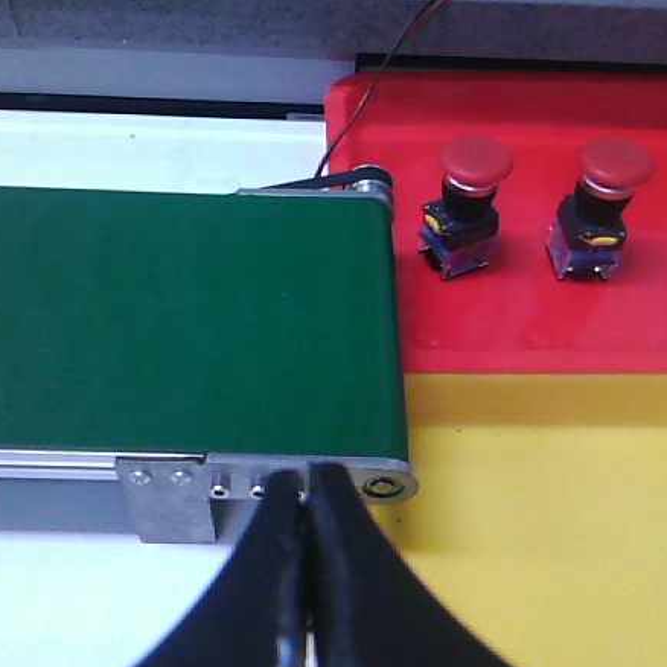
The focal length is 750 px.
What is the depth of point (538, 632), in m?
0.30
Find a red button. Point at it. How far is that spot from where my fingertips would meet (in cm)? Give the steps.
Where the fingertips would meet: at (320, 527), depth ≈ 11.7 cm
Red button: at (477, 160), depth ≈ 38.1 cm
Ahead = object depth − fingertip depth = 38.1 − 11.7 = 26.4 cm
Right of the fingertips ≈ 8.6 cm
Down from the fingertips ≈ -11.4 cm
Straight-line distance = √(ahead² + right² + down²) = √(26.4² + 8.6² + (-11.4)²) = 30.0 cm
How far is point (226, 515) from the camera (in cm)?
33.8
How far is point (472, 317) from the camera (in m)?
0.41
